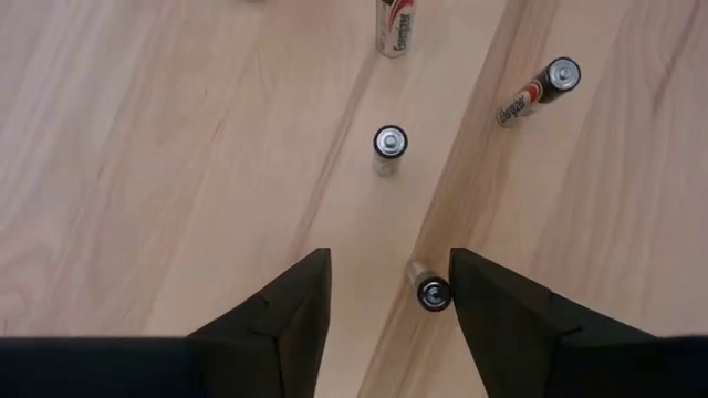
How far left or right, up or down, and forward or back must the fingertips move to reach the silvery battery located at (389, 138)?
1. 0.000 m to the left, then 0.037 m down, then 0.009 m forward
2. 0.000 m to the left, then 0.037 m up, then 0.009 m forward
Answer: 2. 0.000 m to the left, then 0.037 m up, then 0.009 m forward
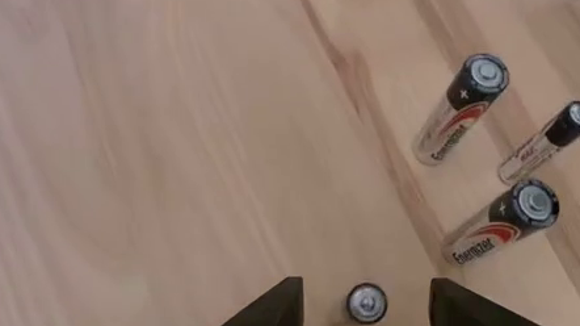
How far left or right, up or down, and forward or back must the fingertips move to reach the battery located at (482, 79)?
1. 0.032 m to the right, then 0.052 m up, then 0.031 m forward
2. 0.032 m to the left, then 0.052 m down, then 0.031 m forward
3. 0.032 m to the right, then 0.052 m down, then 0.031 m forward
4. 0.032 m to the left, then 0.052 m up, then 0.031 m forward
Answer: 1. 0.032 m to the right, then 0.052 m up, then 0.031 m forward
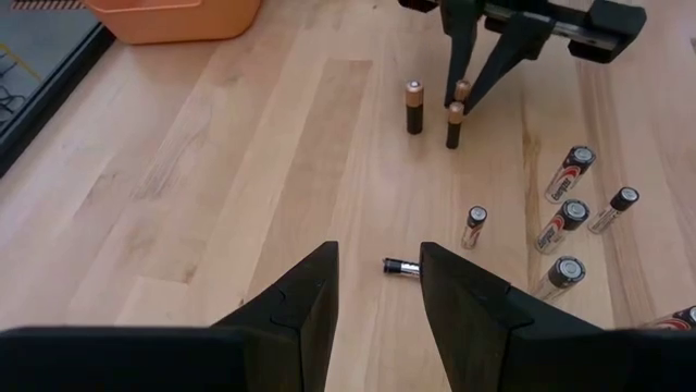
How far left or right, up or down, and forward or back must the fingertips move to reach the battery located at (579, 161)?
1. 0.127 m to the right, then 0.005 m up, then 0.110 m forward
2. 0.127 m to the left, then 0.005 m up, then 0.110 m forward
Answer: 1. 0.127 m to the right, then 0.005 m up, then 0.110 m forward
